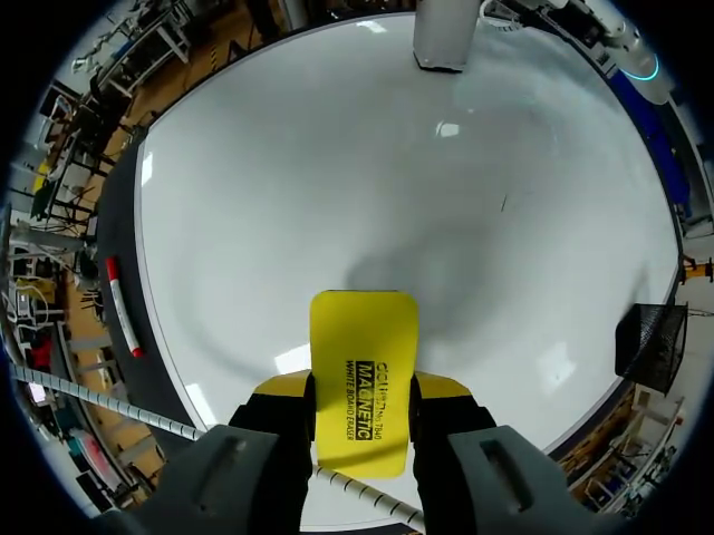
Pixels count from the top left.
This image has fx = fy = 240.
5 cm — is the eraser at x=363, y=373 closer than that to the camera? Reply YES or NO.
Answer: NO
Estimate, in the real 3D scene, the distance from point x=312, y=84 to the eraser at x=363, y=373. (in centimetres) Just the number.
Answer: 24.4
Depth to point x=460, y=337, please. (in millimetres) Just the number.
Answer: 151
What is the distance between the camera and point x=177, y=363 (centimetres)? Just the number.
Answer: 16.4
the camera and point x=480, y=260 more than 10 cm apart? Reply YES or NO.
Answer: YES
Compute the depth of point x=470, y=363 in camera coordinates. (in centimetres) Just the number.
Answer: 15.0
